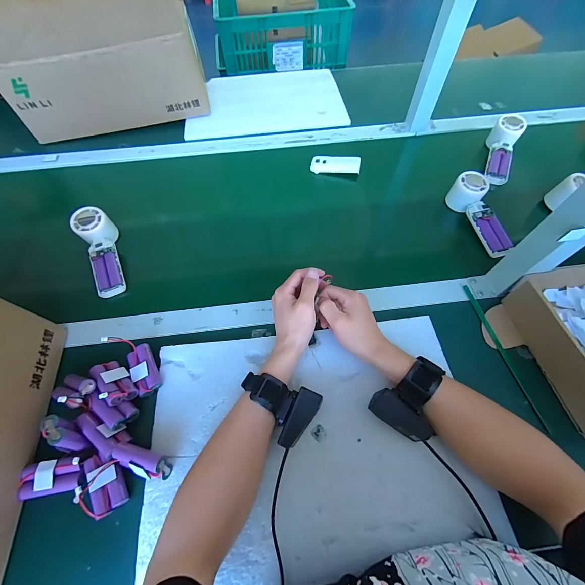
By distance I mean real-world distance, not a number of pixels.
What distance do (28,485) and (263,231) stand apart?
21.87 inches

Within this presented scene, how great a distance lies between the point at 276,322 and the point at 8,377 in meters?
0.319

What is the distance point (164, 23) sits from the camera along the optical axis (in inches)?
20.68

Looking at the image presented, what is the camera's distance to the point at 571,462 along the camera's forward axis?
0.974ft

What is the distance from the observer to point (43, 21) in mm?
480

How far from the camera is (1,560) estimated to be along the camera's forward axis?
305 millimetres

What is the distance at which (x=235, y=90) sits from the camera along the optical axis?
0.776 metres

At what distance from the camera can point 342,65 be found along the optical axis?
1035mm

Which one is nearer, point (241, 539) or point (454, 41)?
point (241, 539)

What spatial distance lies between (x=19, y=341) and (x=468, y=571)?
1.689 feet

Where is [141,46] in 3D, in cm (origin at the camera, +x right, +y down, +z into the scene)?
(-29.8, -48.5, 54.9)

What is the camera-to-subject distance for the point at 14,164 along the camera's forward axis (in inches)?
24.93

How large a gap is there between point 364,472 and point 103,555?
1.001 ft

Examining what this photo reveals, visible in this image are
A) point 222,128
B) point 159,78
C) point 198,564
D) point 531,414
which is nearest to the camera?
point 198,564

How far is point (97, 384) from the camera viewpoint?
36.8 cm

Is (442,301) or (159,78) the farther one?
(159,78)

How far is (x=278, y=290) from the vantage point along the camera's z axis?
0.384 m

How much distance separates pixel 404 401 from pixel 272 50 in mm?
1186

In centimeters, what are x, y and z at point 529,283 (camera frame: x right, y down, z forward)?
(32.4, -1.3, 38.9)

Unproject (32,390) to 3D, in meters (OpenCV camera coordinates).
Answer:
(-0.330, 0.123, 0.358)

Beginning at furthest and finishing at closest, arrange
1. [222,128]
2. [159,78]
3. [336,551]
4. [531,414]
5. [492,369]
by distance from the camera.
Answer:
[222,128] → [159,78] → [492,369] → [531,414] → [336,551]

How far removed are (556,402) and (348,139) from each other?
626 millimetres

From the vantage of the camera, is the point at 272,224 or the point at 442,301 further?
the point at 272,224
